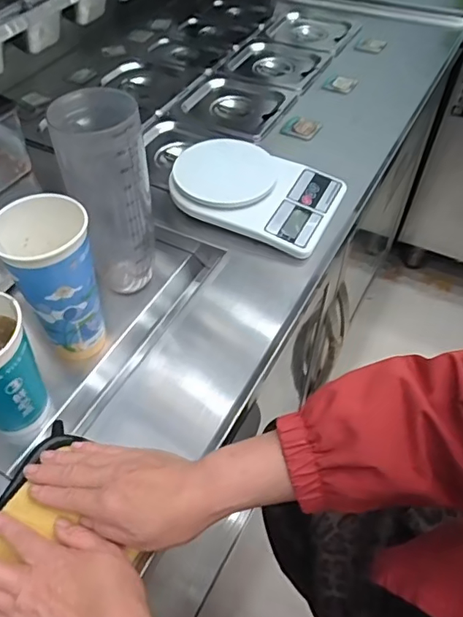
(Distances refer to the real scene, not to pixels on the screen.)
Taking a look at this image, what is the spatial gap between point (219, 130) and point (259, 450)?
0.544m

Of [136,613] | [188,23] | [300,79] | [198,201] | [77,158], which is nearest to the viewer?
[136,613]

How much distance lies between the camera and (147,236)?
0.604 meters

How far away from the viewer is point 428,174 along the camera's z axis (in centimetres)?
123.8

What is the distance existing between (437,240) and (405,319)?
9.23 inches

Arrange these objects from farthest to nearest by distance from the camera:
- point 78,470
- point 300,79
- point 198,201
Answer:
point 300,79, point 198,201, point 78,470

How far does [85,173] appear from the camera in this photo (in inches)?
18.78

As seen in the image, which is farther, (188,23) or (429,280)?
(429,280)

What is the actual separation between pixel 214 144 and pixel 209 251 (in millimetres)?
158

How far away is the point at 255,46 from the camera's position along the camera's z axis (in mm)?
930

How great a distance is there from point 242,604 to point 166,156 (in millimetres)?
879

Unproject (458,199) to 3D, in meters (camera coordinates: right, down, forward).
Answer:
(0.547, -0.263, 1.254)

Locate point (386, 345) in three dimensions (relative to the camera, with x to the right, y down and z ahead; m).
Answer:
(0.419, 0.099, 1.392)

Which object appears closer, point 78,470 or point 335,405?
point 335,405

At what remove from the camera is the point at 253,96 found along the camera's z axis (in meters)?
0.832

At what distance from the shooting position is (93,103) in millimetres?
492

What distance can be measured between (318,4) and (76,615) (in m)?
1.127

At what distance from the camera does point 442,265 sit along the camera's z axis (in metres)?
1.552

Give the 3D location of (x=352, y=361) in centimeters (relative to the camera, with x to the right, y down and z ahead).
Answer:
(32.3, 14.1, 137.2)

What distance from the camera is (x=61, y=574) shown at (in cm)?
35.1

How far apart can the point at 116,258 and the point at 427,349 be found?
3.443 feet

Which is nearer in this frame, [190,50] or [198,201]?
[198,201]

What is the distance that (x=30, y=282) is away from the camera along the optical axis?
437mm
